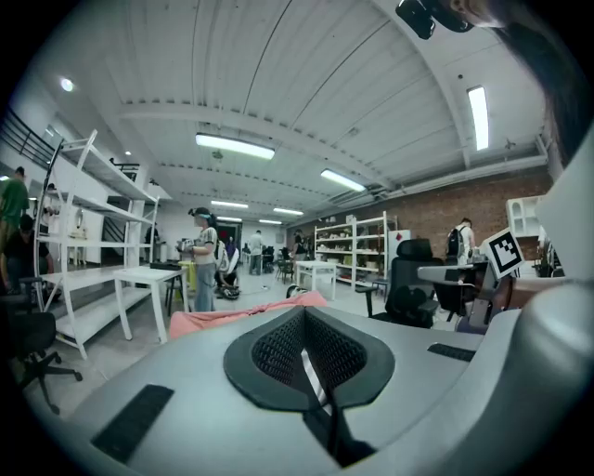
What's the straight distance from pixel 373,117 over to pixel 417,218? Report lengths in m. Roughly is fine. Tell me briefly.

The direct distance between pixel 373,117 and pixel 417,218 works out to 2.67 metres.

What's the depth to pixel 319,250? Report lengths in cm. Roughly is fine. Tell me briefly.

The depth of pixel 319,250 is 535 centimetres.

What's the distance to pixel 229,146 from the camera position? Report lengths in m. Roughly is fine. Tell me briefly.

The depth of pixel 229,146 is 1.76 metres.

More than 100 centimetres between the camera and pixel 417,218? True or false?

true

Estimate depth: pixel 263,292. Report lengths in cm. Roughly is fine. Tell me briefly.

In this image, the depth of pixel 263,292 is roughly 309 centimetres.

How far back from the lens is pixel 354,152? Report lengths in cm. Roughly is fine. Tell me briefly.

Pixel 354,152 sits 236 centimetres from the camera.

